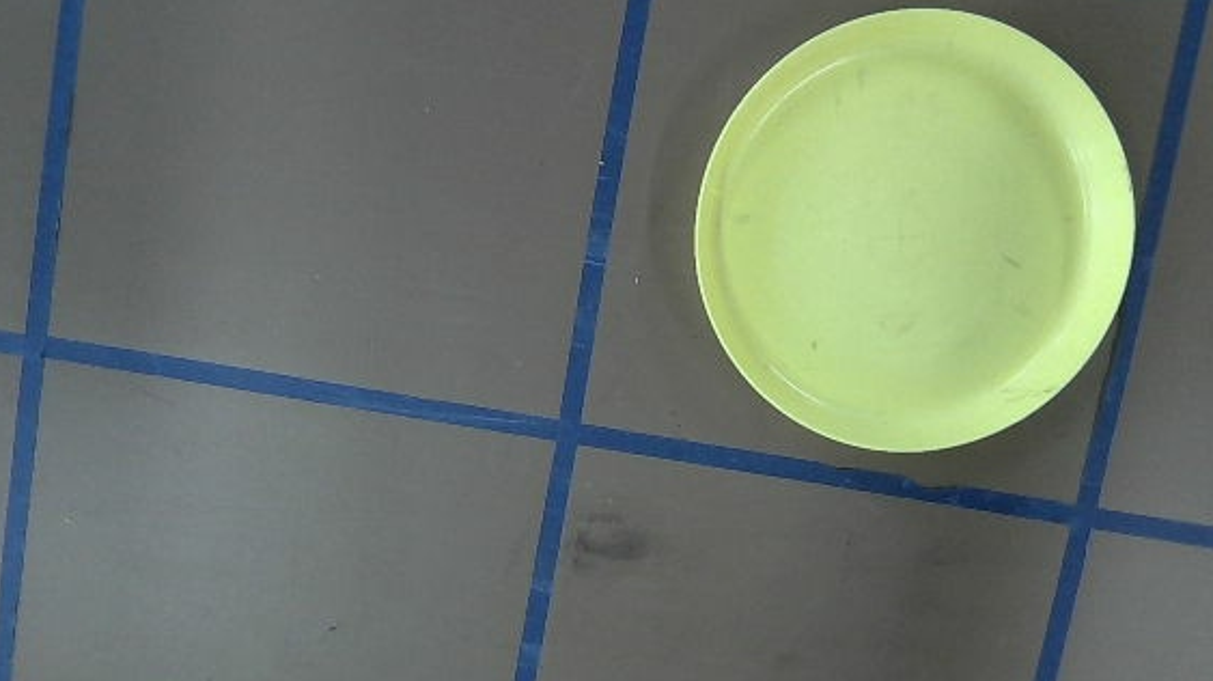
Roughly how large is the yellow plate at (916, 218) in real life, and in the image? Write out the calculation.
Real size ~ 18.4 cm
Opposite edges: (914, 9), (914, 449)
Size in the image = 449 - 9 = 440 px
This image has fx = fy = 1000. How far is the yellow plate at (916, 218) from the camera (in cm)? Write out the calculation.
Distance from the camera = focal length * real size / size in the image = 1000 * 18.4 / 440 = 41.8 cm
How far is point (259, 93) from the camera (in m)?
0.429
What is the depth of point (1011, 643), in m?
0.455
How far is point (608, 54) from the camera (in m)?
0.425
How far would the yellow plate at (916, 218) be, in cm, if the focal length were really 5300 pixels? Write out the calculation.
Distance from the camera = focal length * real size / size in the image = 5300 * 18.4 / 440 = 221.6 cm
